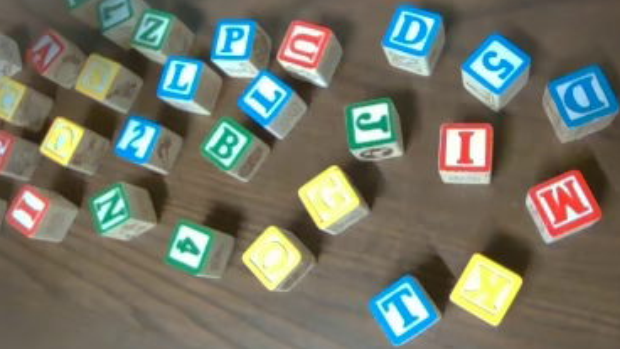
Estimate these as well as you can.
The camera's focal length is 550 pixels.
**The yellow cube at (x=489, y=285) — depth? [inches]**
11.8 inches

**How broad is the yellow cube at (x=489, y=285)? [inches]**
1.2 inches

